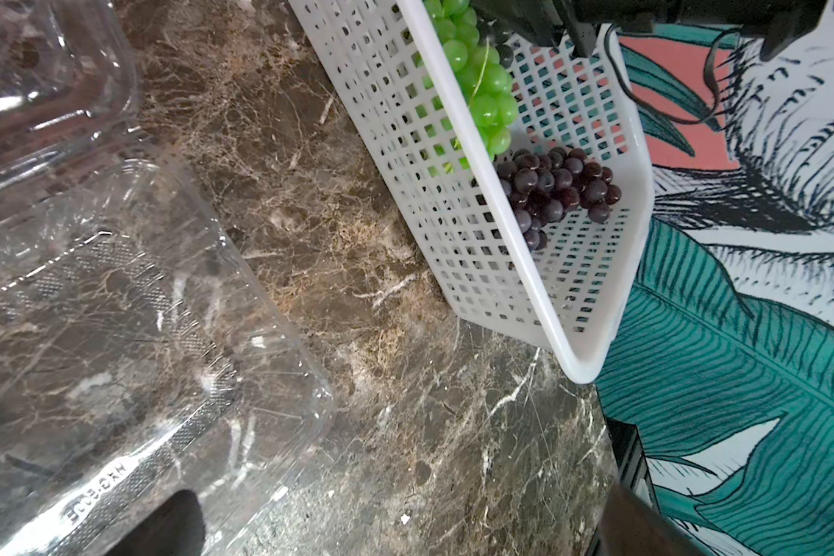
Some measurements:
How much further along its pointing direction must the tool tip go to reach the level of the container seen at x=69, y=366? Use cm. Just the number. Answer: 7.2
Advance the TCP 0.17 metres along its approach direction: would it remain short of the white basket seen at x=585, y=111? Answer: Yep
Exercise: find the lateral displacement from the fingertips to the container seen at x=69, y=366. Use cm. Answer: left: 13.4
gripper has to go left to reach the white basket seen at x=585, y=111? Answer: Nope
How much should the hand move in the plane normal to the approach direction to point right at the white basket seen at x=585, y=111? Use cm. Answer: right: 17.6; up: 4.4
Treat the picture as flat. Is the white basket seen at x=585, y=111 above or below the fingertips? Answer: Above
